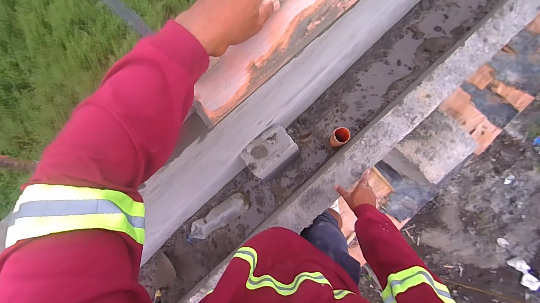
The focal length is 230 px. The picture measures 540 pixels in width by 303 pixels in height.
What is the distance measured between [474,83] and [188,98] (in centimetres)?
171.1

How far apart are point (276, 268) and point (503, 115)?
5.077 feet

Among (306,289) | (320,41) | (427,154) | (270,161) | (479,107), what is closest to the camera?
(306,289)

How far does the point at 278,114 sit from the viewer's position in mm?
790

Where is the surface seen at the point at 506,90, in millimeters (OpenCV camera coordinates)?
(1301, -333, 1288)

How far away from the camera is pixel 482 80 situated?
4.374 feet

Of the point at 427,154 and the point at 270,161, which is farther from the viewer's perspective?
the point at 427,154

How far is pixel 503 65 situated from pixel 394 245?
1.45 meters

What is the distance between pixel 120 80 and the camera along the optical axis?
244mm

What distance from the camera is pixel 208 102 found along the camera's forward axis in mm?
371

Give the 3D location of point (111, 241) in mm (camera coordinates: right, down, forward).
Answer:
(-151, 86, 223)

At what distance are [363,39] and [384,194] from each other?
0.88 m

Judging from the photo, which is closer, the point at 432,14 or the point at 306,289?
the point at 306,289

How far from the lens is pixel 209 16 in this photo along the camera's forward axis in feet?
0.86

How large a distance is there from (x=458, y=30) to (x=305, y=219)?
1.03m

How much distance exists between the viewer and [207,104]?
371 mm

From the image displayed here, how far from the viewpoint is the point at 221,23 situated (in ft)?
0.88

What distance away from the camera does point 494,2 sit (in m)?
0.99

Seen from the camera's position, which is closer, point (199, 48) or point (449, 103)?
point (199, 48)

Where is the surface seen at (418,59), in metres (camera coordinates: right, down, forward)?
(0.634, -0.394, 1.004)

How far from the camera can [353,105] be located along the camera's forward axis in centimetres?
103.4

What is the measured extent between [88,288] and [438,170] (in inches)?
46.29

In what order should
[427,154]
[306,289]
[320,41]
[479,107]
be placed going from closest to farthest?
[306,289]
[320,41]
[427,154]
[479,107]
